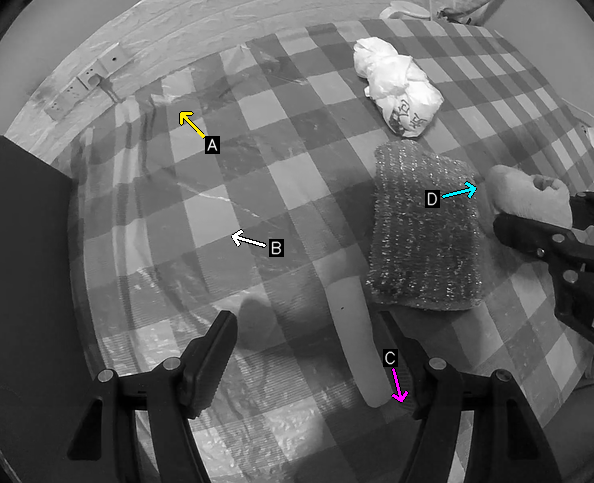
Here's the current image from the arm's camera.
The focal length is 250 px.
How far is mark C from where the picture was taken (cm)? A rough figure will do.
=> roughly 7 cm
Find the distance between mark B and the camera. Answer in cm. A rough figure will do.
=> roughly 14 cm
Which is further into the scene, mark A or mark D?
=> mark A
